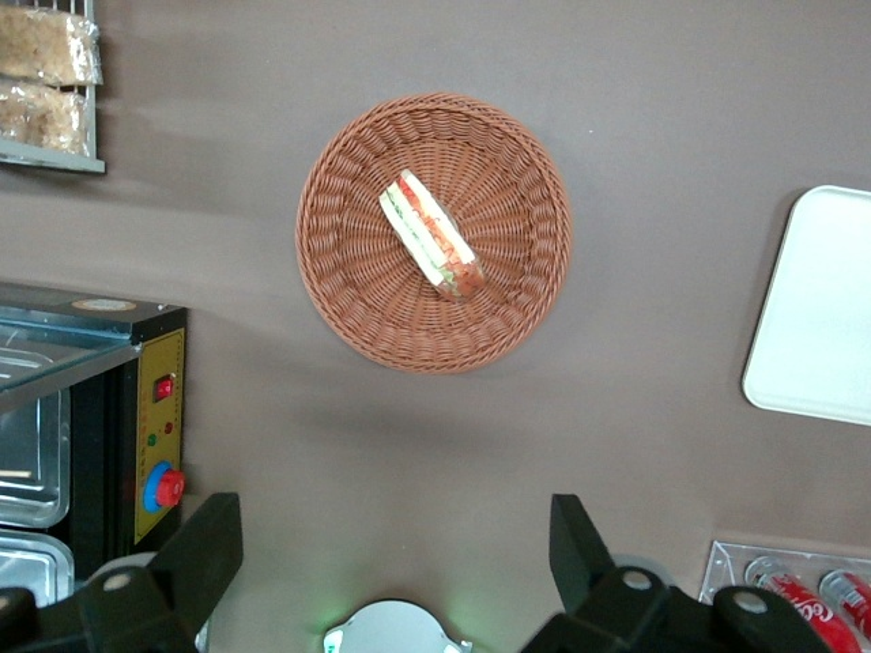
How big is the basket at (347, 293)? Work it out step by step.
Physical span ≈ 29.3 cm
Edge pixels: (406, 98), (460, 371)
Apparent span = √((460 − 406)² + (371 − 98)²) = 278 px
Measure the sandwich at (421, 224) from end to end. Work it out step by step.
Physical span ≈ 14.8 cm
Edge pixels: (393, 182), (470, 294)
Apparent span = √((470 − 393)² + (294 − 182)²) = 136 px
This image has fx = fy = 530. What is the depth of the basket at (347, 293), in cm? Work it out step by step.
Depth = focal length × physical span / apparent span = 530 × 29.3 / 278 = 55.9 cm
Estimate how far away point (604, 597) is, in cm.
10.0
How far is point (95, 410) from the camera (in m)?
0.52
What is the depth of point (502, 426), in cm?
65.7
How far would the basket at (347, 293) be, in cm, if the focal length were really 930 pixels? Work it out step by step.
Depth = focal length × physical span / apparent span = 930 × 29.3 / 278 = 98.0 cm
